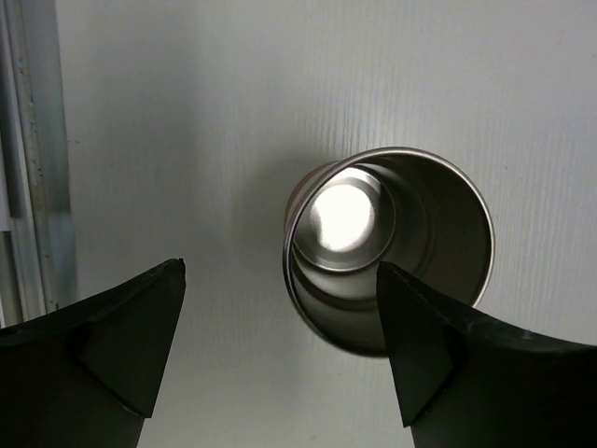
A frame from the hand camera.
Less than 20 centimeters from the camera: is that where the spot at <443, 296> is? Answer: Yes.
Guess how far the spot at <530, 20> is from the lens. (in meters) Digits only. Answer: 0.20
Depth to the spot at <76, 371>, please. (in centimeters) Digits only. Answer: 8
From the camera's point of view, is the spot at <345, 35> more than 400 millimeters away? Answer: No.
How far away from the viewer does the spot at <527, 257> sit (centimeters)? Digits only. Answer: 23
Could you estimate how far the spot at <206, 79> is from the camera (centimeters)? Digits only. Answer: 19
